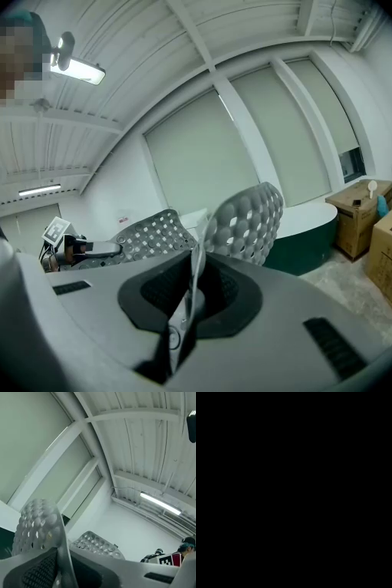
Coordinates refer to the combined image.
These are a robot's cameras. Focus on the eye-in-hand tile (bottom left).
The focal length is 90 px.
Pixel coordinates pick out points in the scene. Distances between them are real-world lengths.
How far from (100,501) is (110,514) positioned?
97.0 cm

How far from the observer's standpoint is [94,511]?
326.8 cm

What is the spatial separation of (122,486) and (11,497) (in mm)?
3439

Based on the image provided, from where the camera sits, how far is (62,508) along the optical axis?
197.9 cm

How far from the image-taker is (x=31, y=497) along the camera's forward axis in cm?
144.1

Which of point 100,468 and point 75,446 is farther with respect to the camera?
point 100,468

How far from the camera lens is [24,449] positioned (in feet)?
3.640

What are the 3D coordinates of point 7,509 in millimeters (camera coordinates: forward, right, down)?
(902, -1271, 273)

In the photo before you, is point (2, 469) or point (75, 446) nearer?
point (2, 469)

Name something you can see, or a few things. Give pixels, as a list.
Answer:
- mat (38, 526)

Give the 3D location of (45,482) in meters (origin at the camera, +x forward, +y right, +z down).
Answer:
(1.609, -0.985, -0.171)

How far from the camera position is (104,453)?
2451 millimetres

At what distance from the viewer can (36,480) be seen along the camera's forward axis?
131.1 centimetres

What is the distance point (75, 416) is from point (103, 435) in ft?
2.373

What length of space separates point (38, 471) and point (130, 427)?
6.218 feet

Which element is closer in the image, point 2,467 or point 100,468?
point 2,467

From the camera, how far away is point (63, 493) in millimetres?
2120

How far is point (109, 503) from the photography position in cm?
408.2
